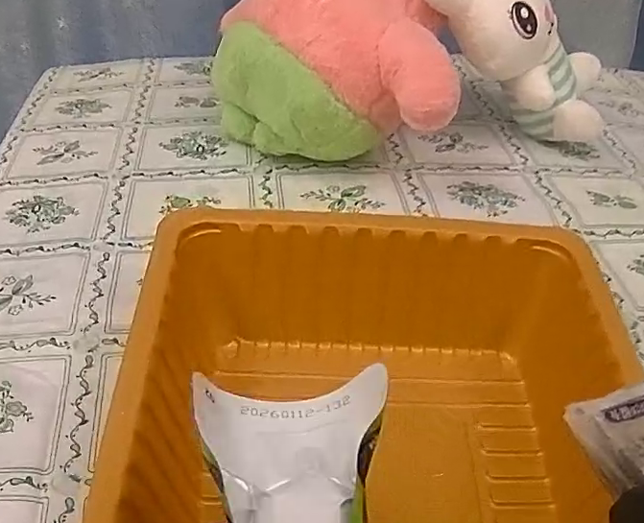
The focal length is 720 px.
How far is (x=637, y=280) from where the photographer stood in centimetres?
42.1

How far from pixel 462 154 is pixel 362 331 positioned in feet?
0.76

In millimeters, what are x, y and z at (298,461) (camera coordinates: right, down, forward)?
(-5, 43, 151)

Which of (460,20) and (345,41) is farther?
(460,20)

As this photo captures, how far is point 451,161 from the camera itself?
1.741 feet

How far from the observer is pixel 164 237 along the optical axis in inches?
12.95

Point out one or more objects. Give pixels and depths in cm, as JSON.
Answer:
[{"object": "orange tray", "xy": [374, 262], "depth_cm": 35.1}]

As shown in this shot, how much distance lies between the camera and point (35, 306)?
376mm

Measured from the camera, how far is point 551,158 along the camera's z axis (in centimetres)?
54.7

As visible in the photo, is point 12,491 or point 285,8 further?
point 285,8

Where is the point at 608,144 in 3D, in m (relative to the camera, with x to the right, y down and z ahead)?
(0.245, -0.106, 0.577)

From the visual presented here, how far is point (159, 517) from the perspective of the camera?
241 millimetres

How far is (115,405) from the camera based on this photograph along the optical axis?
0.807ft

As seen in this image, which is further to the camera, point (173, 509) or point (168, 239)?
point (168, 239)

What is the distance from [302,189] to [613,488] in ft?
1.12

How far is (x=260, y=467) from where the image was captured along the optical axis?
15.0 centimetres

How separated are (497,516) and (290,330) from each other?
14.1 cm

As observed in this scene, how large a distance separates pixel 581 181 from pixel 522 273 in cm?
20.3
